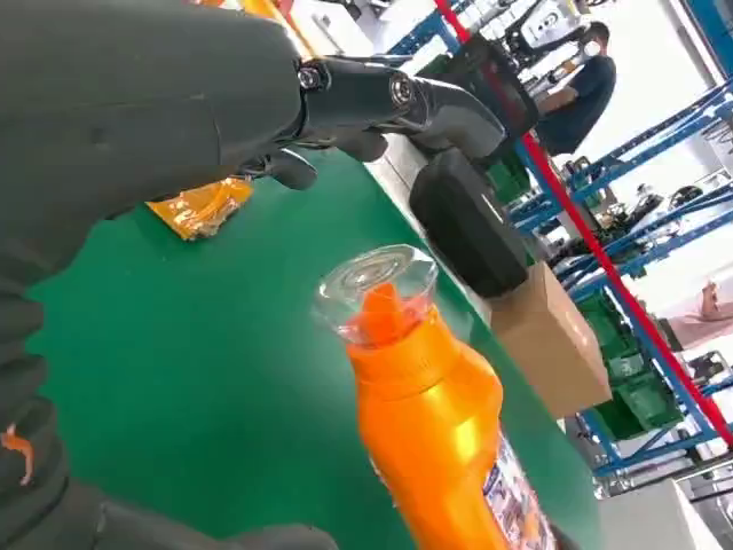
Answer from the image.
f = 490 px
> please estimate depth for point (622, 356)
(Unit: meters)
2.56
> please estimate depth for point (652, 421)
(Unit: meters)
2.49
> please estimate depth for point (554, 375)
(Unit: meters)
0.85
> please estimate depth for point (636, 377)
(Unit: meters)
2.52
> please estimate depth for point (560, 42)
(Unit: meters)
2.74
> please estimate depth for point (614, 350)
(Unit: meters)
2.57
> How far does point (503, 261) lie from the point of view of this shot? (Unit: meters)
0.88
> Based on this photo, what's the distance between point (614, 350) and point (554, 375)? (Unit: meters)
2.00
